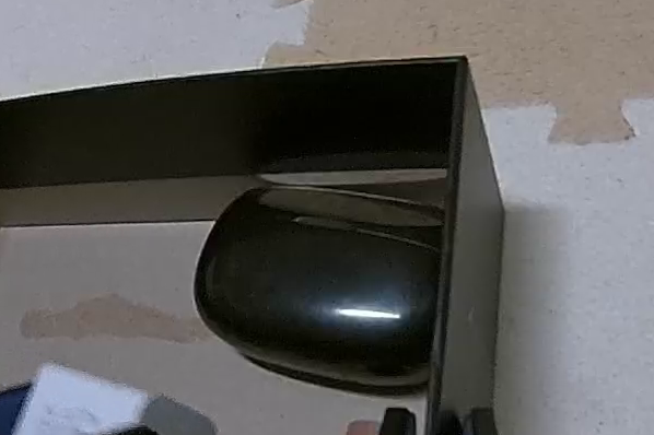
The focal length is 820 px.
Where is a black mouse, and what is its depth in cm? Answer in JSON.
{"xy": [320, 286], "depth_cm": 20.3}
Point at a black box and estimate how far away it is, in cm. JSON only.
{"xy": [144, 153], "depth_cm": 22.8}
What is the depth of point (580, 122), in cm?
25.2
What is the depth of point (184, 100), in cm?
20.6
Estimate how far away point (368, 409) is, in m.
0.214
